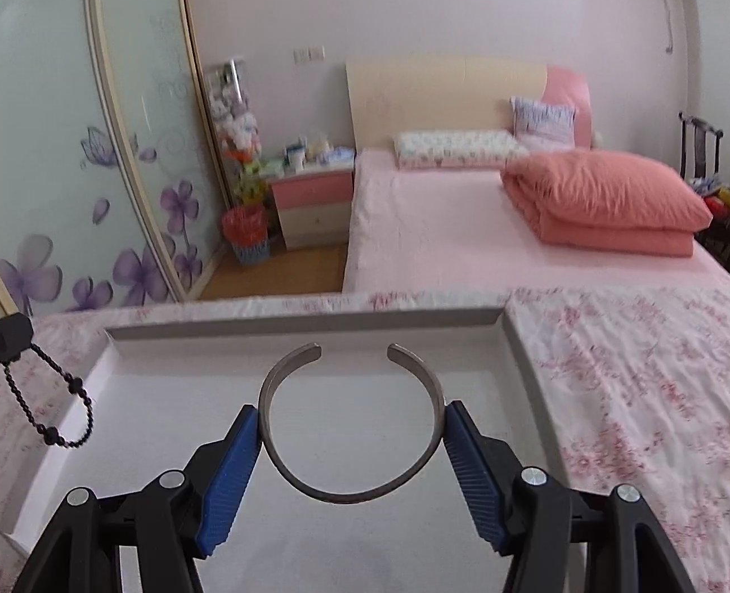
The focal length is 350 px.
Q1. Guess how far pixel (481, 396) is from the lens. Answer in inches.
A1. ~7.8 in

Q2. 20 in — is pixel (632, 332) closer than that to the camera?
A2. Yep

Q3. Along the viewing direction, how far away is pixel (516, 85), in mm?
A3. ~1605 mm

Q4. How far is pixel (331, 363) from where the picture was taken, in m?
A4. ~0.231 m

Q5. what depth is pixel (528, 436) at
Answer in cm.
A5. ~16.1 cm

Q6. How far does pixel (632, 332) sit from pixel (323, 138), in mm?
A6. ~1957 mm

